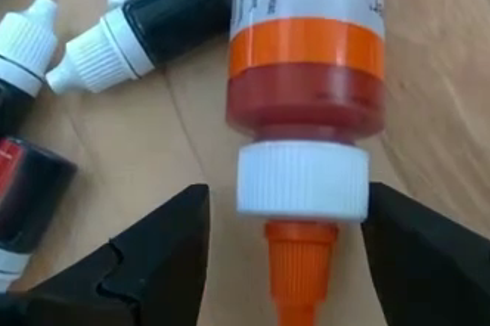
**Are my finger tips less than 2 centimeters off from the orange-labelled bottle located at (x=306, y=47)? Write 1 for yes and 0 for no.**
0

